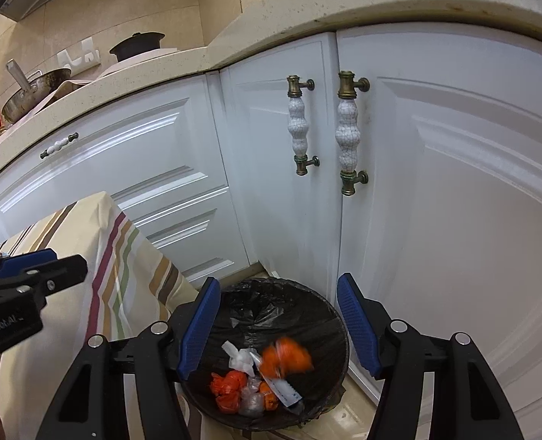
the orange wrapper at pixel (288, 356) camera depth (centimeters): 33.0
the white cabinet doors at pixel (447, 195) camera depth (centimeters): 13.9
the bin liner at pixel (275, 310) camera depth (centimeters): 42.7
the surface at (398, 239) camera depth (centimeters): 20.5
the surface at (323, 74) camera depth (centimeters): 19.9
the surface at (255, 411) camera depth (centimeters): 28.4
